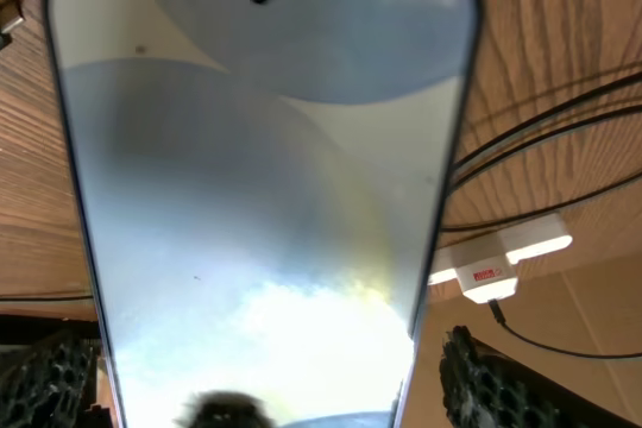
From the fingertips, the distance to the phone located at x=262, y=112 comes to 6 centimeters.
